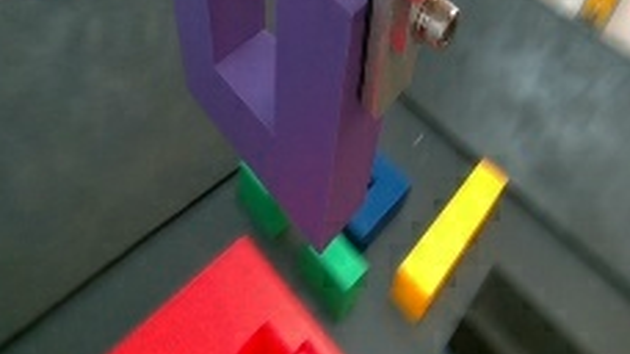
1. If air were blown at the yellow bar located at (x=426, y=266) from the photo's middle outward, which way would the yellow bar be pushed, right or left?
right
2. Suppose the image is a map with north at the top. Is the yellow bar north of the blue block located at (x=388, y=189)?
no
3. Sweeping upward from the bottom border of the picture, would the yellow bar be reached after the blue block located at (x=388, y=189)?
no
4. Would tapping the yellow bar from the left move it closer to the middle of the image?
no
